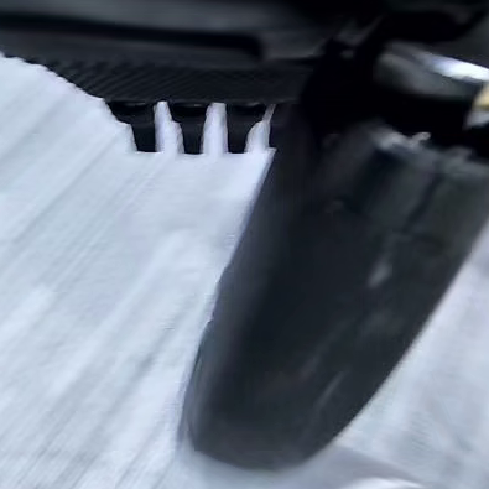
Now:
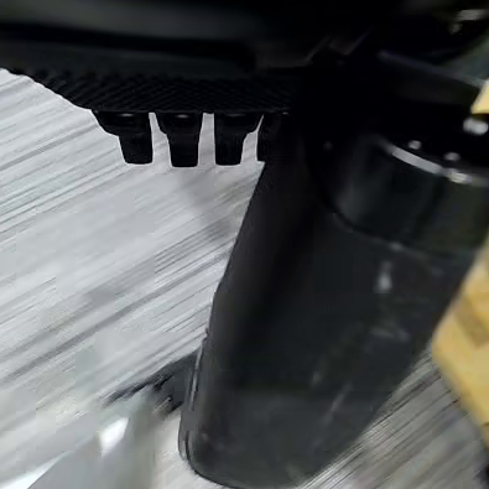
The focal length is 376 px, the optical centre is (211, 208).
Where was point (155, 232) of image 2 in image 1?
[252, 169]
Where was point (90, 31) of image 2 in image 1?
on the gripper
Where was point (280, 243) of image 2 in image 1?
on the gripper
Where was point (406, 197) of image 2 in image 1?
on the gripper
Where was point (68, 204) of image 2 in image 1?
[170, 176]
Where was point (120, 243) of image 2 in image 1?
[229, 189]
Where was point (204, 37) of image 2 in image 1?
on the gripper
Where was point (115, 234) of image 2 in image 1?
[221, 184]
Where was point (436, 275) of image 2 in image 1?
on the gripper
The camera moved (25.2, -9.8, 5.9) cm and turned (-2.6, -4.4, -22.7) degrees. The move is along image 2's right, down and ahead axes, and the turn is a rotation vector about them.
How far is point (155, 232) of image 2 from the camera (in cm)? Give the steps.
In image 1: (252, 169)
Lens distortion: small
Without the rotation = (252, 169) rotated by (2.6, 4.4, 22.7) degrees = (297, 176)
Parallax in x = 297 - 155 = 142 px
Pixels from centre = 297 - 211 = 86 px
Depth = (focal length * move right - pixels from centre * move ahead) / parallax = (376 * 25.2 - 86 * 5.9) / 142 = (9475.2 - 507.4) / 142 = 8967.8 / 142 = 63.2 cm
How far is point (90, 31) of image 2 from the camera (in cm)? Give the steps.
In image 1: it moves with the camera, so can't triangulate
Depth by eye ≈ 5.2 cm
